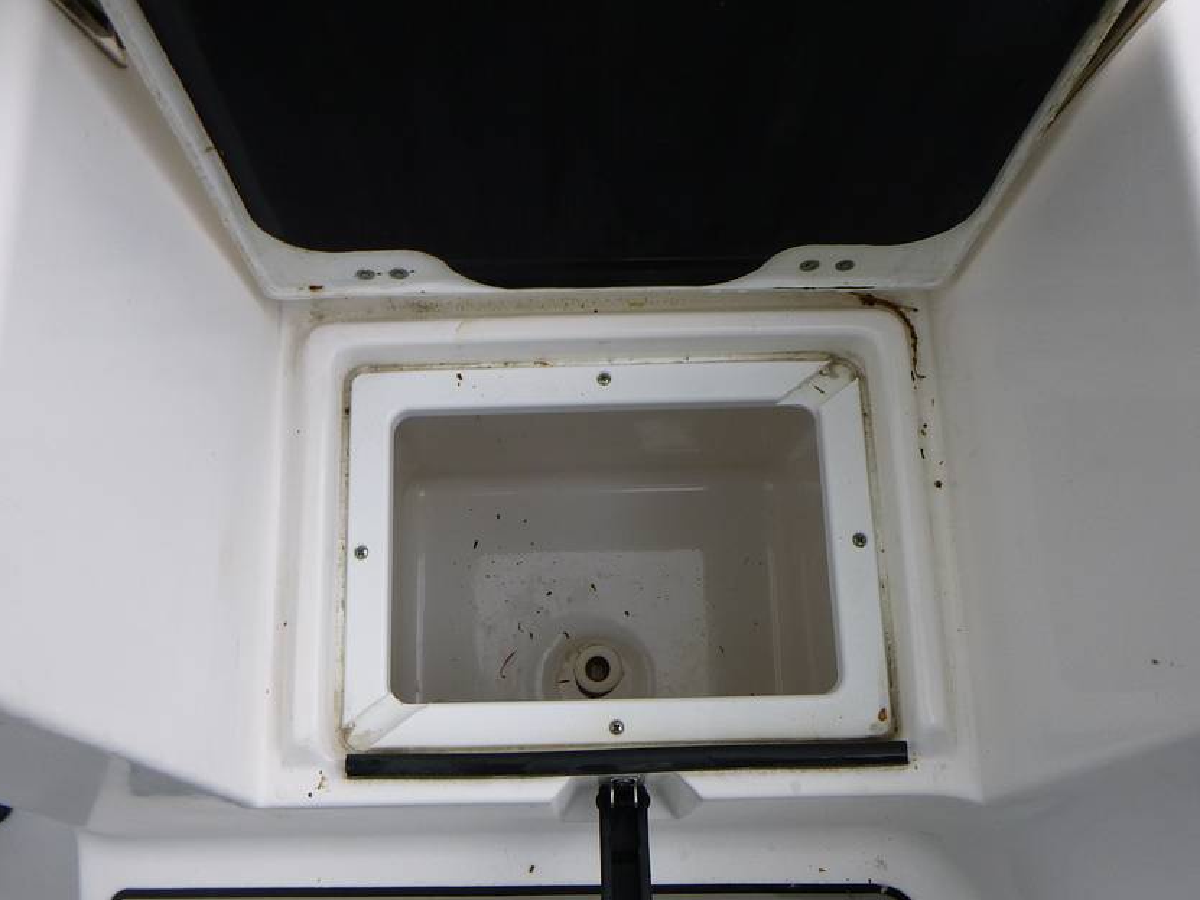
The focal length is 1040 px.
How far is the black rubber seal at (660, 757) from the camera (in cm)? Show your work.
Endpoints: (343, 768), (908, 753)
True size ~ 34.3 cm
Size in the image = sqrt((908 - 343)**2 + (768 - 753)**2) = 565 px
Distance from the camera = focal length * true size / size in the image = 1040 * 34.3 / 565 = 63.1 cm
